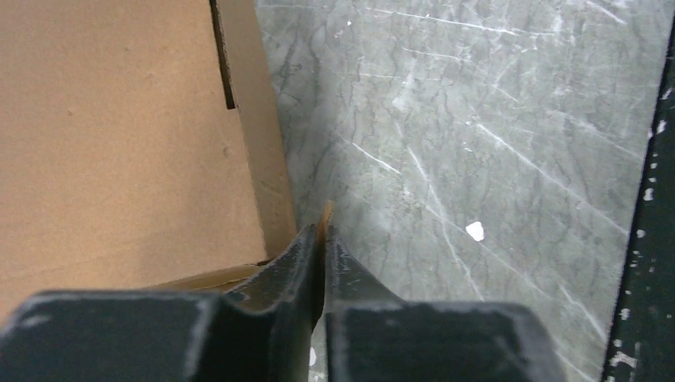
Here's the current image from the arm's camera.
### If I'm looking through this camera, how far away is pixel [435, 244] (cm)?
17.9 cm

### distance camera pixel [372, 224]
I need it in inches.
7.2 in

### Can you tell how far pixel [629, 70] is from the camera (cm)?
18.7 cm

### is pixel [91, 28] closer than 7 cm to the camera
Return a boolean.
false

